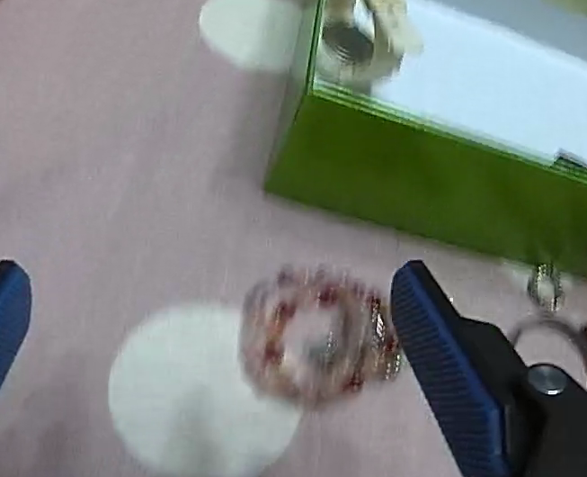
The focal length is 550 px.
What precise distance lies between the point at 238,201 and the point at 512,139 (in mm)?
177

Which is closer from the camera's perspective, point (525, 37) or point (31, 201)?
point (31, 201)

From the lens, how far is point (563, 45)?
1.232 feet

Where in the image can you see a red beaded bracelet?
(313, 346)

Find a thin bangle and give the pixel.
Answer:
[546,332]

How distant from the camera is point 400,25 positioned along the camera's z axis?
0.248 meters

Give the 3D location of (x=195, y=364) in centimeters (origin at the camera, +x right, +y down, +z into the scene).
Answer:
(-3.6, 4.9, 20.6)

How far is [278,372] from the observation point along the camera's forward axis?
0.690 ft

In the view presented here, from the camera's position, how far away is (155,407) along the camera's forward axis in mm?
194

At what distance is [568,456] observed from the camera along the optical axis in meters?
0.069

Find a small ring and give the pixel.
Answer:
[546, 283]

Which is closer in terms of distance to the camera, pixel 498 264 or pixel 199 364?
pixel 199 364

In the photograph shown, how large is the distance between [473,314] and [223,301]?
0.117 m

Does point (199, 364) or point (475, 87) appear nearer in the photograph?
point (199, 364)

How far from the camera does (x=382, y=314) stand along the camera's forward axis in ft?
0.733

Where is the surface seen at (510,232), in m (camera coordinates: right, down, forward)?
(0.102, 0.001, 0.247)

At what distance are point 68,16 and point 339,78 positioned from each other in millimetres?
153

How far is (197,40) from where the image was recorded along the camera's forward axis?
285mm

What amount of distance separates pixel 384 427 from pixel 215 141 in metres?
0.151

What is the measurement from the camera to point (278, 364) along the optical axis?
0.212 meters

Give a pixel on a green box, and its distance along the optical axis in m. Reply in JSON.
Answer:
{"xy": [506, 179], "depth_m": 0.214}

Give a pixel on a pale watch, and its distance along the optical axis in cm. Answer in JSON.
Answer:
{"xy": [367, 26], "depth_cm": 27.0}
